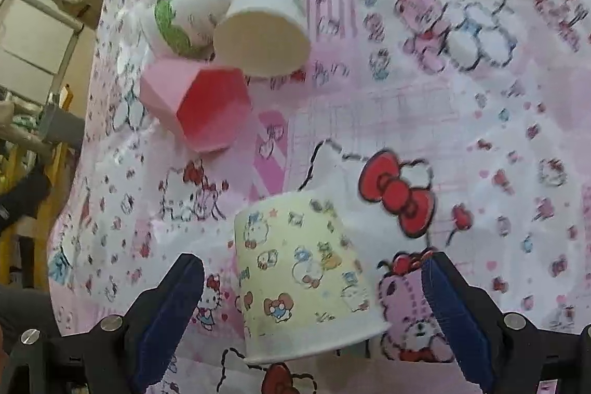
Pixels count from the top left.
To fit around the cartoon-print paper cup at x=309, y=298, the fingers should spread 5.4 centimeters.
Looking at the cartoon-print paper cup at x=309, y=298 and the small printed cup at x=260, y=38, the camera sits closer to the cartoon-print paper cup.
The pink bedspread at x=522, y=7 appears at a camera distance of 17.8 centimeters.
